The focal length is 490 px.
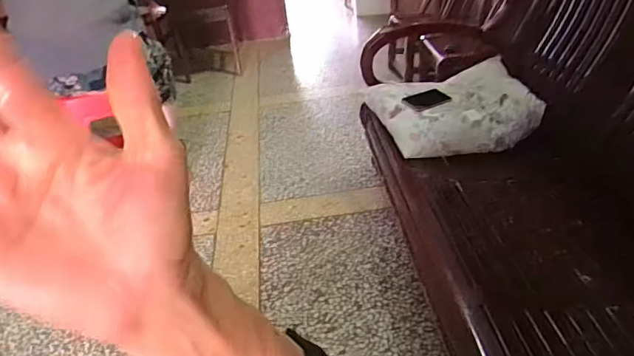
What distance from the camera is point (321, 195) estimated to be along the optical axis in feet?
6.21

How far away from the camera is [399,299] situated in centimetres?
141.9

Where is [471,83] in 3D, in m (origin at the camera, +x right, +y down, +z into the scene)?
(0.532, -0.327, 1.682)

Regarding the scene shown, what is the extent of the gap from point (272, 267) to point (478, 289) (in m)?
0.71

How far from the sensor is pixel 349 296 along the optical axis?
56.87 inches

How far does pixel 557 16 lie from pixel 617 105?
503 millimetres

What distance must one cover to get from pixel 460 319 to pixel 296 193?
1.05 meters

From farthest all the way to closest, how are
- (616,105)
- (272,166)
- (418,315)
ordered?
1. (272,166)
2. (418,315)
3. (616,105)

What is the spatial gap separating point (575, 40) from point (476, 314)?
953 mm

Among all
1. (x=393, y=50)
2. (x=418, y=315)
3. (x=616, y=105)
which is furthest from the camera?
(x=393, y=50)

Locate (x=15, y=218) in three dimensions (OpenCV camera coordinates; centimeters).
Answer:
(-12.4, 1.6, 20.0)

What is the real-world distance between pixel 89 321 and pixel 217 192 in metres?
1.81

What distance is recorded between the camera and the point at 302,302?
4.722 ft

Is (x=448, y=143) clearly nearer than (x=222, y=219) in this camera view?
Yes

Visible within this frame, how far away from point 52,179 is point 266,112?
2403 mm

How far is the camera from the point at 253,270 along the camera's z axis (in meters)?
1.56

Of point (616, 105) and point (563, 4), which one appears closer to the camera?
point (616, 105)

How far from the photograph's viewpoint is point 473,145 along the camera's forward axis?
156.3 cm

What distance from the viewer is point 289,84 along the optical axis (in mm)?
2876

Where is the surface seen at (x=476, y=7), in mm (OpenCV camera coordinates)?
(758, -807, 2318)

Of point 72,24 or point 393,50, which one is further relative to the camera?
point 393,50

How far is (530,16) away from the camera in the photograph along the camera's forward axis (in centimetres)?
171.0

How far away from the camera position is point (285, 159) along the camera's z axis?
7.089 feet
